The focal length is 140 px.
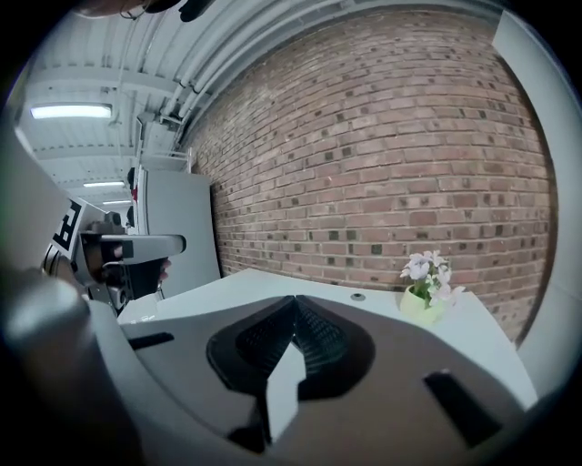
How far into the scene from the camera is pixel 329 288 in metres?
0.575

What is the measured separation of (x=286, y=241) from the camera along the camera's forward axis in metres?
0.730

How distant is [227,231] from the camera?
1039mm

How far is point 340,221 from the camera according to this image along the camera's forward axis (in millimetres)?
565

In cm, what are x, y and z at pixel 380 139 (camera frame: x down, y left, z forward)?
(-35.4, -33.2, 42.7)

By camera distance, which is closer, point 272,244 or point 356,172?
point 356,172

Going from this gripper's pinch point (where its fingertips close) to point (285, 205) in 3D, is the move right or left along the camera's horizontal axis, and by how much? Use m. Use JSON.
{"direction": "left", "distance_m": 0.049}

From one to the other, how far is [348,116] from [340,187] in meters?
0.332

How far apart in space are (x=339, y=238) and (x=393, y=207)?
248 mm

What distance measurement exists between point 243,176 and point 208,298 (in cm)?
76.4

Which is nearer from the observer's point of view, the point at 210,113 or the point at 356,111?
the point at 356,111

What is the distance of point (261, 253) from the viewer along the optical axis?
0.848 meters

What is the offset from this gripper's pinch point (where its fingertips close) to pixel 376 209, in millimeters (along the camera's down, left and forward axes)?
(-130, -318, 375)

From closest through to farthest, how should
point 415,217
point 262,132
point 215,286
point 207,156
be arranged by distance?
point 415,217
point 215,286
point 262,132
point 207,156

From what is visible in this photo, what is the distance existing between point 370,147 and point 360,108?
0.645 ft

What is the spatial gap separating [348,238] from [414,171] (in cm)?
36.7

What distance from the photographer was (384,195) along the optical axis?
45.7cm

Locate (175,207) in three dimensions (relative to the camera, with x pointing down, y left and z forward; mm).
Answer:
(-157, 862, 790)

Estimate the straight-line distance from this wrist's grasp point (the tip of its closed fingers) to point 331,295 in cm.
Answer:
48.1

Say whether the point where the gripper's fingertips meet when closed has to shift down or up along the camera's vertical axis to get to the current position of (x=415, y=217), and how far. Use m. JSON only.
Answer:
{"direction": "up", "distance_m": 0.096}

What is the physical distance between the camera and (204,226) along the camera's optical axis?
0.981 m

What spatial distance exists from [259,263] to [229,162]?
31.67 inches

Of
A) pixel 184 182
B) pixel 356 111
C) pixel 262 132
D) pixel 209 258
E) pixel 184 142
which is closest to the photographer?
pixel 356 111

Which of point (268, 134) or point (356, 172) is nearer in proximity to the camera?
point (356, 172)

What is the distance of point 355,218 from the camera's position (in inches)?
20.87

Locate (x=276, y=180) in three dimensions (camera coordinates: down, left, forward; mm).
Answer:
(-269, 103, 718)

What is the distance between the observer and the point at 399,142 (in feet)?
1.280
